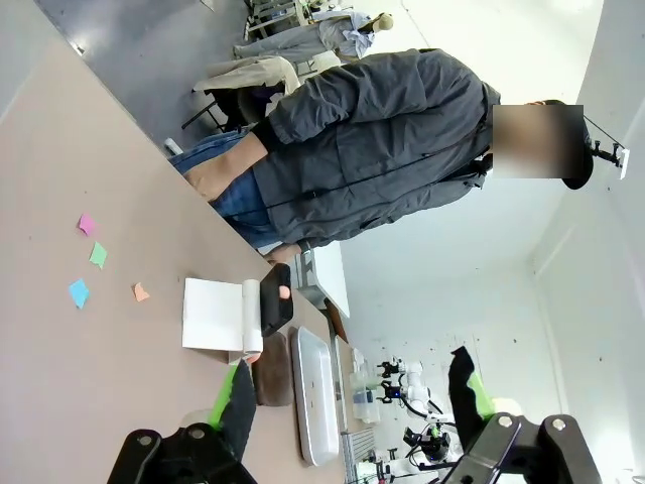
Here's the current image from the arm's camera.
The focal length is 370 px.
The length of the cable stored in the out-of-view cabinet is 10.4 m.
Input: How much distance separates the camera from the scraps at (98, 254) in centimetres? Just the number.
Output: 34.3
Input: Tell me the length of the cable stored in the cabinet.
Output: The cable stored in the cabinet is 10.4 m long.
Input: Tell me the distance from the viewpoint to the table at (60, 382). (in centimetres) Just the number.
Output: 25.2
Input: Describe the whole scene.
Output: The view is turned sideways and shows a person in a dark jacket, jeans and a black cap standing beside a tan table, with their face blurred. On the table are a few small colored scraps, a white item that looks like a pad or roll, a dark object and a pale tray. Robotic equipment and white walls are visible in the background, and two gripper fingers with black and green tips reach in from the edge.
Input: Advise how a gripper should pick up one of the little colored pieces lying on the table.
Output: Pinch it gently by an edge, since it is thin and light and lies almost flat on the table.
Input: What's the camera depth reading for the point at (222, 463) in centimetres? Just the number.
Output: 8.2
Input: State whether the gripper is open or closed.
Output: It is open.
